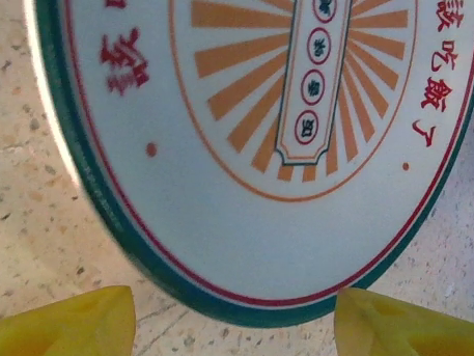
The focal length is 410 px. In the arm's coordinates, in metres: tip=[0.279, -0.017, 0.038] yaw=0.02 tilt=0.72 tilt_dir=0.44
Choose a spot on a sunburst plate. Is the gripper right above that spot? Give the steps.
Sunburst plate: pixel (290, 70)
Spot straight below the gripper: (198, 284)
Offset right in the image: about 0.038 m
Offset up in the image: about 0.054 m
Image right, in the arm's axes = (cos(yaw), sin(yaw)) = (cos(0.02), sin(0.02)) = (1.000, 0.020)
Image up, in the arm's axes = (-sin(yaw), cos(yaw)) = (-0.020, 1.000)
Move = offset right * image right + offset up * image up = 0.038 * (1.000, 0.020) + 0.054 * (-0.020, 1.000) = (0.037, 0.055) m
Goal = tip + move = (0.279, -0.017) + (0.037, 0.055) = (0.316, 0.038) m
Distance to move = sqrt(0.037^2 + 0.055^2) = 0.066 m
Lined up (within 0.02 m)? 0.066 >= 0.02, so no
